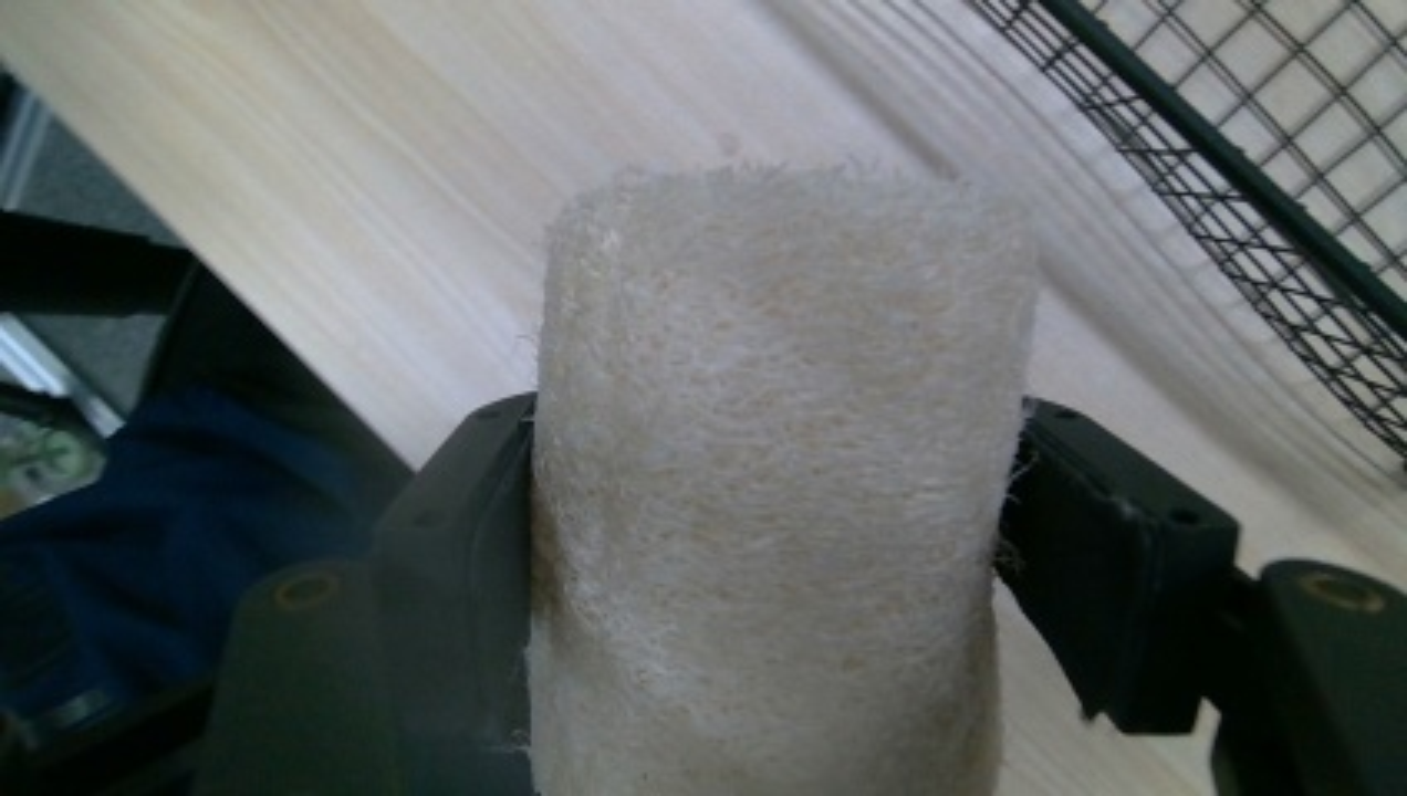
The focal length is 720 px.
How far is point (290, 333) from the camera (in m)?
0.250
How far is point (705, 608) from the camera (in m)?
0.074
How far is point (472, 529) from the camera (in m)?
0.070
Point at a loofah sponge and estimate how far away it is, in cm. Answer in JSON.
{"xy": [788, 323], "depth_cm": 6.7}
